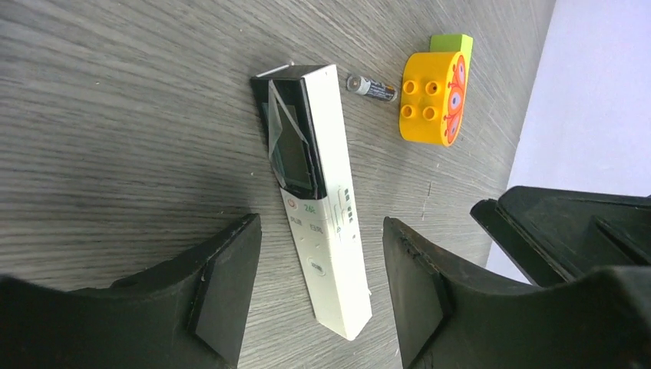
how far is the long white remote near (297, 88) away from the gripper tips
A: 11.9 centimeters
B: 45.5 centimeters
C: 6.1 centimeters
D: 23.3 centimeters
Answer: C
is the gripper right of the lime-green block near (446, 42)
A: Yes
B: No
Answer: B
if the hand moves 6 centimeters straight ahead, does it still fall short of the lime-green block near (446, 42)
A: No
B: Yes
Answer: B
